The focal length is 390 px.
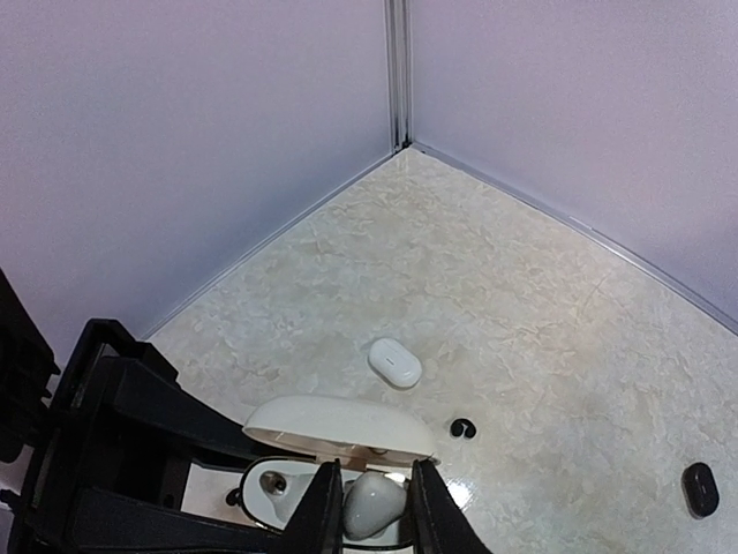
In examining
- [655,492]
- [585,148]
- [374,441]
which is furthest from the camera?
[585,148]

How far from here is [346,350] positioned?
0.466 metres

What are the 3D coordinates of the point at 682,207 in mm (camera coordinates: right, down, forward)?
(444, -97, 433)

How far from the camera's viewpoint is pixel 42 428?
3.61 inches

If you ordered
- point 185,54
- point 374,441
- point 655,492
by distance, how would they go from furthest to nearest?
point 185,54 → point 655,492 → point 374,441

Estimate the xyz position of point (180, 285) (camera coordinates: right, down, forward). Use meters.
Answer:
(-0.291, 0.015, 0.556)

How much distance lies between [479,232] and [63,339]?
0.628 metres

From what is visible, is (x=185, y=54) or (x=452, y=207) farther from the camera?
(x=452, y=207)

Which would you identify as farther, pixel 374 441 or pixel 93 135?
pixel 93 135

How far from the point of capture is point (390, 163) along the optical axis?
69.8 centimetres

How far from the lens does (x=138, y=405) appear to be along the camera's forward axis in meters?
0.107

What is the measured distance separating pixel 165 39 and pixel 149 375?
42.3 centimetres

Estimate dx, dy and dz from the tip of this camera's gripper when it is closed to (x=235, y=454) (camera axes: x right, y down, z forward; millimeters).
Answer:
(-43, 3, 16)

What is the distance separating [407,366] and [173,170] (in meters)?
0.384

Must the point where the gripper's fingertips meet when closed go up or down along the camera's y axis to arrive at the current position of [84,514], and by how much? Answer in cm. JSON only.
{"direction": "down", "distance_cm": 1.8}

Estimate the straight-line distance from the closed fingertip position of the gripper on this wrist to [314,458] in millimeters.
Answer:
18

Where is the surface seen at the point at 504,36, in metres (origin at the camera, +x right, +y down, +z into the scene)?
(0.197, -0.352, 0.483)

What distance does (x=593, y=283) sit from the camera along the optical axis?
499mm

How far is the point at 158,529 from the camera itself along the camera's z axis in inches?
3.35

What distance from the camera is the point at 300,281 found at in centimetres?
53.9

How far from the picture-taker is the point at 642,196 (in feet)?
1.563

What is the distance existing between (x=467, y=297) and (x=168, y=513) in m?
0.454

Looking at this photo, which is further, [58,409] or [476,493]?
[476,493]

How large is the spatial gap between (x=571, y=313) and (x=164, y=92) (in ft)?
1.917

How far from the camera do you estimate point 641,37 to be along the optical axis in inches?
13.43

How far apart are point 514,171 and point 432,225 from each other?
19.2 centimetres

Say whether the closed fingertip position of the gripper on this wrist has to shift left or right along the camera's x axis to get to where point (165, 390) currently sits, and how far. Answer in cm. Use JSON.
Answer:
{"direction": "left", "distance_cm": 6.8}
